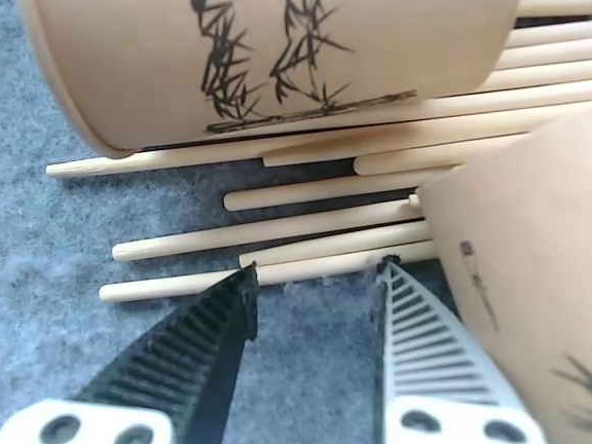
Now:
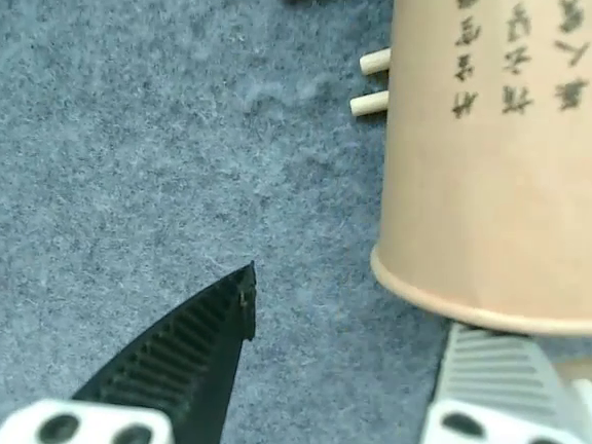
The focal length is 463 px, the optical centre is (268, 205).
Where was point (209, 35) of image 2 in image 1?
out of view
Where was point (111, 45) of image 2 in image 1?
out of view
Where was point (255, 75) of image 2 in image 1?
[27, 247]
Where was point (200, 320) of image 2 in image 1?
on the gripper
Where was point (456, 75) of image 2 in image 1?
moved
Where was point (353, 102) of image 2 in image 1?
[106, 286]
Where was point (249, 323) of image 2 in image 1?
on the gripper
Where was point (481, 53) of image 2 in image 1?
moved
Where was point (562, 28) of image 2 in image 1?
moved
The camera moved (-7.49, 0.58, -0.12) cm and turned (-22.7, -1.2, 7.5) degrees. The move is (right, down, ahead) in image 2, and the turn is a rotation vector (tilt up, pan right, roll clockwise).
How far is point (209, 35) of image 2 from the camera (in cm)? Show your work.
Match in image 1: out of view, so can't triangulate
Estimated depth ≈ 15.4 cm
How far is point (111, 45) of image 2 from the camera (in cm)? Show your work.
Match in image 1: out of view, so can't triangulate
Estimated depth ≈ 16.2 cm
